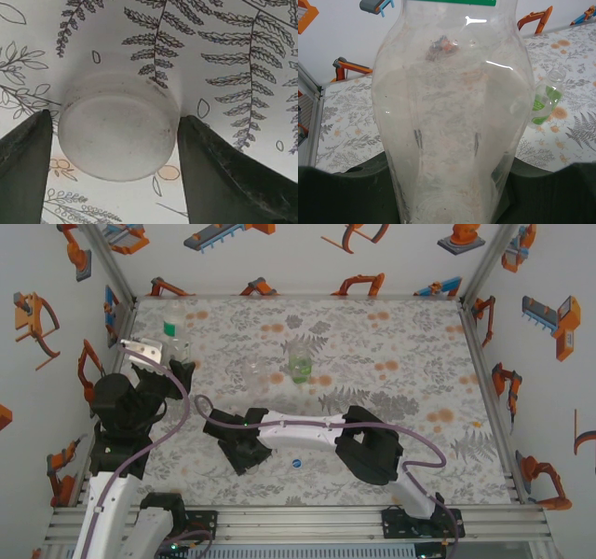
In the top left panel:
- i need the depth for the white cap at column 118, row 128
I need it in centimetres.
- Estimated at 13.7 centimetres.
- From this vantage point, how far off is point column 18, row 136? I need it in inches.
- I'd estimate 4.5 inches.
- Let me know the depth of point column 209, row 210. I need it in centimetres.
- It's about 10.1 centimetres away.
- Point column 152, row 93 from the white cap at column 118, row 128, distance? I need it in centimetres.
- roughly 1.6 centimetres
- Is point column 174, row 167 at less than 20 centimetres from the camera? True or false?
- true
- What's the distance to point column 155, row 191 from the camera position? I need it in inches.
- 6.9 inches from the camera.
